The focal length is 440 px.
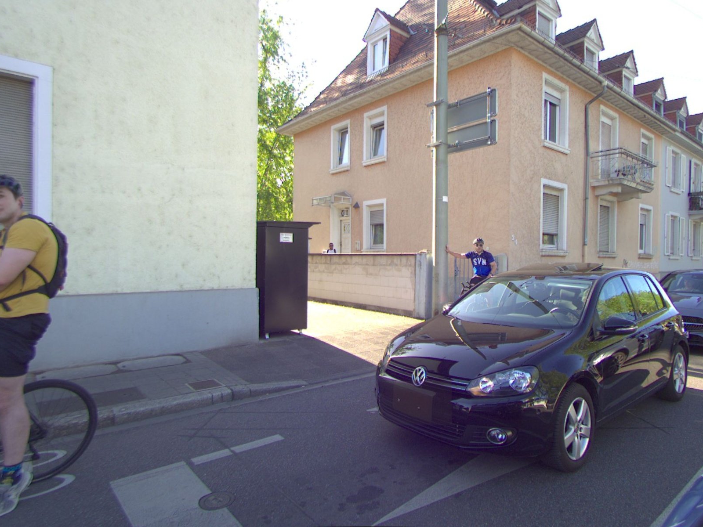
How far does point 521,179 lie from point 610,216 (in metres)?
6.83

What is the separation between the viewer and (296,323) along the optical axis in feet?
25.5

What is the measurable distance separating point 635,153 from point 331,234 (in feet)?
38.2

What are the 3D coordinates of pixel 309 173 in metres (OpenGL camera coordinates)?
(-1.93, 3.97, -19.97)

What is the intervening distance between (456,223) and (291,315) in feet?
24.3

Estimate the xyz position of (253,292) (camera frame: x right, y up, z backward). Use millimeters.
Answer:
(-1606, -454, -7191)

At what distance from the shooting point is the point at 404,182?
597 inches

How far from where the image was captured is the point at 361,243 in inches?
672

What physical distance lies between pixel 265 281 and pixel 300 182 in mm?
13750

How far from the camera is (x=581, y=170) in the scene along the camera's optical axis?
1456 cm

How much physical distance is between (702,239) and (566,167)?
16.8 m

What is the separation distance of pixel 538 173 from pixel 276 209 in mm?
18639

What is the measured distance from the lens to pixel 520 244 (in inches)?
484

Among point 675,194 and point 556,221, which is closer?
point 556,221

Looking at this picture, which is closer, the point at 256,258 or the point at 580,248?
the point at 256,258

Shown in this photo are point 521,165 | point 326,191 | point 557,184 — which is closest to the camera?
point 521,165

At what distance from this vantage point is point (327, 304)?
40.2 feet

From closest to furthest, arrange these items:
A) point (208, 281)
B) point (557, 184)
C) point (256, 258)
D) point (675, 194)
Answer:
point (208, 281), point (256, 258), point (557, 184), point (675, 194)

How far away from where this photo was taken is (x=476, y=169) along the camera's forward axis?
42.0 feet

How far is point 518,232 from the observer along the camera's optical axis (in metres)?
12.2

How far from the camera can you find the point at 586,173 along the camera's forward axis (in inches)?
583

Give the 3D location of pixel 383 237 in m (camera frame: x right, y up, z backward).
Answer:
(1.21, 0.95, -16.51)

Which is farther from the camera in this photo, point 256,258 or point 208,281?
point 256,258
